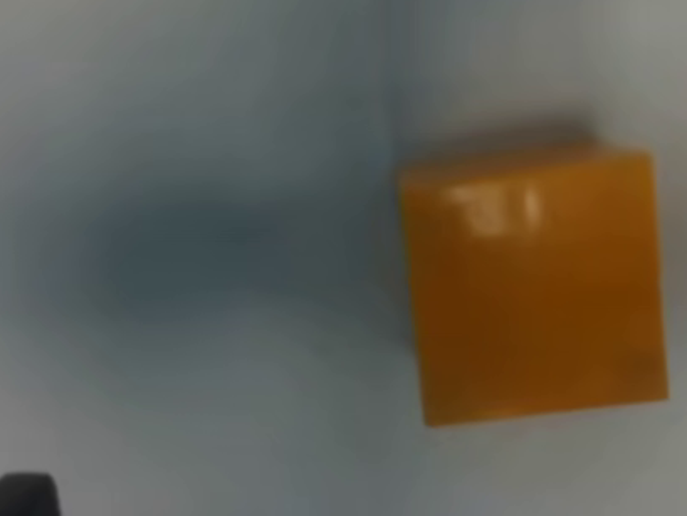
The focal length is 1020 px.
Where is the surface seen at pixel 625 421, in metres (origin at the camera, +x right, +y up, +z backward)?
(0.058, -0.033, -0.207)

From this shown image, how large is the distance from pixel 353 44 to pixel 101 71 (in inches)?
1.95

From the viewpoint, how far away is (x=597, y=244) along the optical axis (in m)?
0.16

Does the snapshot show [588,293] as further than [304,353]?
No

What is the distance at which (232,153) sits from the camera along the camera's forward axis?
202mm

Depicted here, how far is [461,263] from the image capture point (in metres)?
0.16

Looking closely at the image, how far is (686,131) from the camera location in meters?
0.20

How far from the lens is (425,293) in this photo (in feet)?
0.54

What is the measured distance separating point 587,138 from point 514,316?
5.2 centimetres

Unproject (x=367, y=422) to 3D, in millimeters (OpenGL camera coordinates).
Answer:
(5, -34, -209)

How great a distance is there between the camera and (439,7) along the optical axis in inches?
7.75

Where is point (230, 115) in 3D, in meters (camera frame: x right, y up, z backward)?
(-0.022, 0.028, -0.201)

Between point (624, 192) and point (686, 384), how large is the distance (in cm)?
6.3

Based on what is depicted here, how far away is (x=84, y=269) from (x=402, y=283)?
0.06m

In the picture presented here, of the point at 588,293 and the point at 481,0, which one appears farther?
the point at 481,0

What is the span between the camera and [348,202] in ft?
0.67

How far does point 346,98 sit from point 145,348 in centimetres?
6.5

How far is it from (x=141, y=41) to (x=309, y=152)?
0.04 metres

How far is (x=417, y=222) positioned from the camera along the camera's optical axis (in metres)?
0.16

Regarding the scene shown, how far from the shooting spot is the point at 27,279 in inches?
8.17

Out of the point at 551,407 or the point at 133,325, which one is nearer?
the point at 551,407
